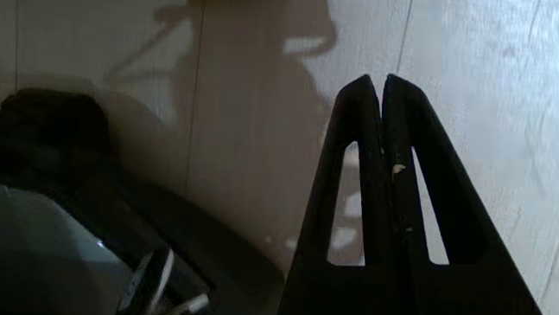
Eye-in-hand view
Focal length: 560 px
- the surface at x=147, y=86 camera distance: 59.3 centimetres
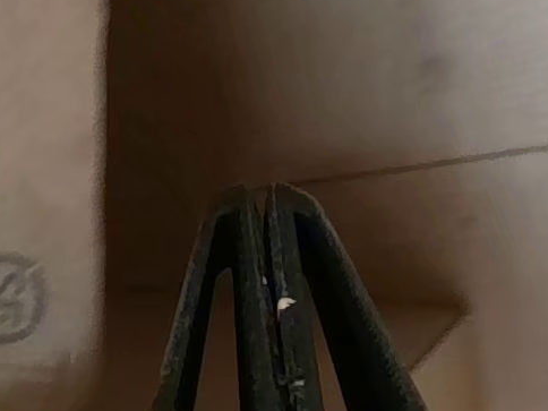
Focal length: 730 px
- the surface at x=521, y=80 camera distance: 16.2 centimetres
